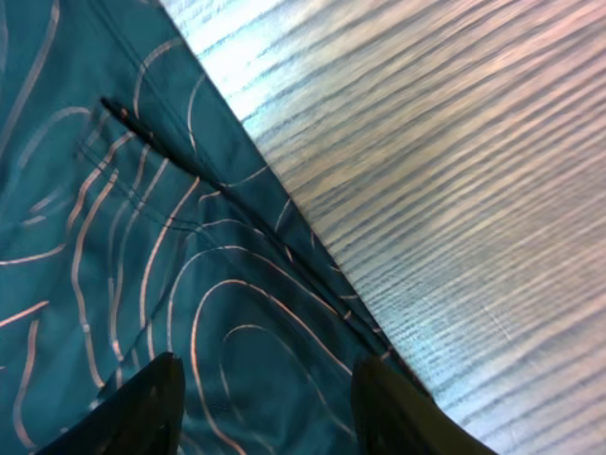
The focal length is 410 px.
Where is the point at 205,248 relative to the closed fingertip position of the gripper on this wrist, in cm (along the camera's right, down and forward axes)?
(-2.9, -2.6, 6.2)

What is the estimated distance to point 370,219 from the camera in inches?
6.20

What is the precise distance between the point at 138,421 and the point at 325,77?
0.122 meters

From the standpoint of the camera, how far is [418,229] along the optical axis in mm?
159

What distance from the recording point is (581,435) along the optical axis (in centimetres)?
18.3

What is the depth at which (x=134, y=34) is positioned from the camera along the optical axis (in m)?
0.138

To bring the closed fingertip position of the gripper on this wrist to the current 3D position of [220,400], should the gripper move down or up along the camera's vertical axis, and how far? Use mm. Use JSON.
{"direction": "down", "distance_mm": 38}

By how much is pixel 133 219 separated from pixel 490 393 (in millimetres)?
162

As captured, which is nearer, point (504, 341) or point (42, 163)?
point (42, 163)

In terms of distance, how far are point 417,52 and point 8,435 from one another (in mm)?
232

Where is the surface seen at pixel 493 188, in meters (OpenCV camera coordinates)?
(0.070, -0.014, 0.158)

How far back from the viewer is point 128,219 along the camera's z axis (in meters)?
0.152

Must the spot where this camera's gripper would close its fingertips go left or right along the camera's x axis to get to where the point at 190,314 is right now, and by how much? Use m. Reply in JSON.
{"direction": "left", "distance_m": 0.037}

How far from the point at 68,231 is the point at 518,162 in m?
0.171

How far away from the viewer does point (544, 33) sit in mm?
147

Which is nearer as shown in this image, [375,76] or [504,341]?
[375,76]

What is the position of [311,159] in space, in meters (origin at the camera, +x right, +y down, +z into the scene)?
(0.003, -0.025, 0.151)

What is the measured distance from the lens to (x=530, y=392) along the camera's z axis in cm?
17.7

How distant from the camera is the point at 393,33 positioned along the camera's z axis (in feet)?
0.471

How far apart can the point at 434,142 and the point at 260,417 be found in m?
0.131

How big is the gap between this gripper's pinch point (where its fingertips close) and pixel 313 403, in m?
0.089

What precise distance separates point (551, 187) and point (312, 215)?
88 millimetres

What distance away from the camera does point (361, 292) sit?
0.164 metres

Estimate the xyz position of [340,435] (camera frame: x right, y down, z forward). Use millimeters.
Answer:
(16, 89, 177)
